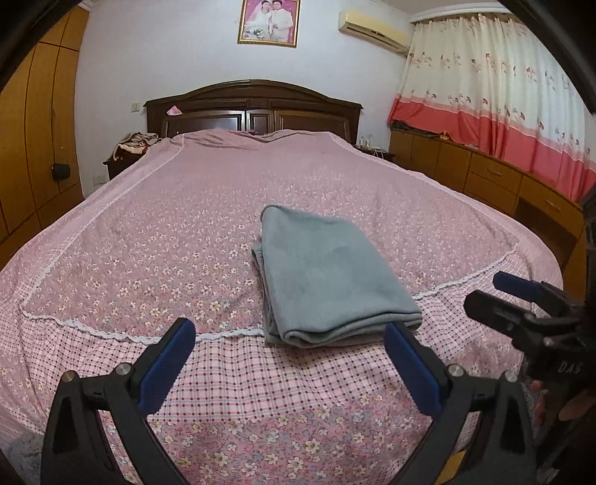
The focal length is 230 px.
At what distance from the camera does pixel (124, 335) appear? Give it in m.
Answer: Approx. 0.183 m.
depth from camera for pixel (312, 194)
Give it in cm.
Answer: Approx. 58.3 cm.
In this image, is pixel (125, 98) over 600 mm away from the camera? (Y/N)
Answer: Y.
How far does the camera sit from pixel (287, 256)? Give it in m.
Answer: Approx. 0.254 m.
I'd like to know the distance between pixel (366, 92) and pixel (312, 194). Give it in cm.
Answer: Approx. 251.9 cm.
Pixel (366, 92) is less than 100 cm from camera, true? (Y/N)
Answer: N.
